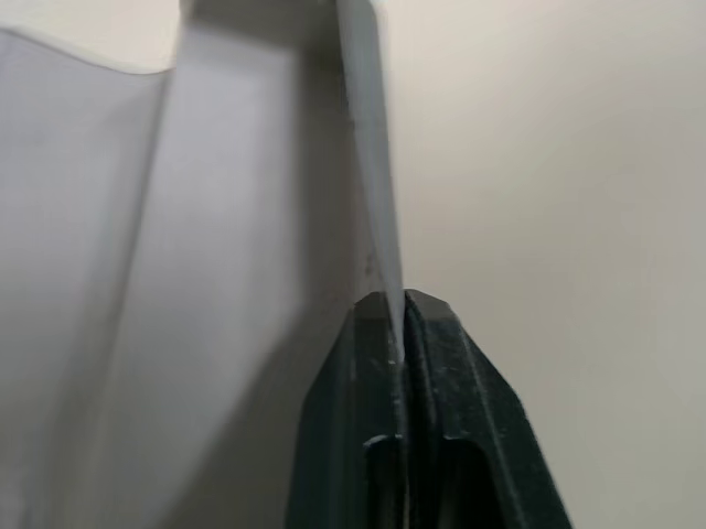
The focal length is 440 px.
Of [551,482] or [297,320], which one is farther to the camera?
[297,320]

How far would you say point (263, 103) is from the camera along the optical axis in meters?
0.12

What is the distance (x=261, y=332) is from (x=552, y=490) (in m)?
0.06

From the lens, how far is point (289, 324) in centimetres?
9.7

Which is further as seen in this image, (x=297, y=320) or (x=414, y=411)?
(x=297, y=320)

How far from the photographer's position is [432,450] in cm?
6.0

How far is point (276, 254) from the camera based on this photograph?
102 mm

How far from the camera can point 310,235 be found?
0.10 m

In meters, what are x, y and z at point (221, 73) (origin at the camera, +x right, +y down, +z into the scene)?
(-0.037, -0.054, 0.122)

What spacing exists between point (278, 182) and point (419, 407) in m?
0.07

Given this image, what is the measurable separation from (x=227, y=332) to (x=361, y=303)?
3.3cm

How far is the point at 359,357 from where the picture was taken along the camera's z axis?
67 millimetres

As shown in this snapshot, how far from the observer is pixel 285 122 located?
0.390 feet

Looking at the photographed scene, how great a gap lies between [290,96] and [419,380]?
8.9cm

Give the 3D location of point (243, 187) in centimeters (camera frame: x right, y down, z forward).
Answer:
(-2.8, -2.0, 11.2)

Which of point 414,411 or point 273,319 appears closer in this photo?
point 414,411

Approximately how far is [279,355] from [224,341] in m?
0.01

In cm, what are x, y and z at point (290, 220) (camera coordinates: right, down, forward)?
(-1.5, -1.1, 10.6)

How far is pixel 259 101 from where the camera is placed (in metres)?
0.12

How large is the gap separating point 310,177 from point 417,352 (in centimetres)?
6.0

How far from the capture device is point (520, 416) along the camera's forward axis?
0.201 ft
